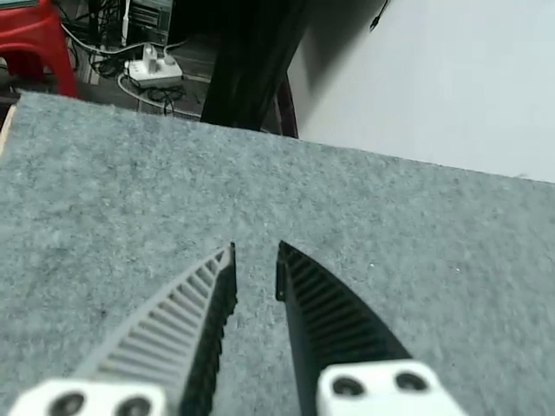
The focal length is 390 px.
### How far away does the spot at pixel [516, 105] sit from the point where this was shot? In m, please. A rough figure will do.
around 0.46 m

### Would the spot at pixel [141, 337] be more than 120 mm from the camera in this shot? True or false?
false

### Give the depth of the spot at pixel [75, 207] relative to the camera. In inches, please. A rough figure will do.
around 10 in

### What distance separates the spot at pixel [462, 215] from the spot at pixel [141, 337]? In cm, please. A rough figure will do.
around 31 cm

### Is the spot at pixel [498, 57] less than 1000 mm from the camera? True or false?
true

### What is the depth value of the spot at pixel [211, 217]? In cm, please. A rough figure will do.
around 27 cm

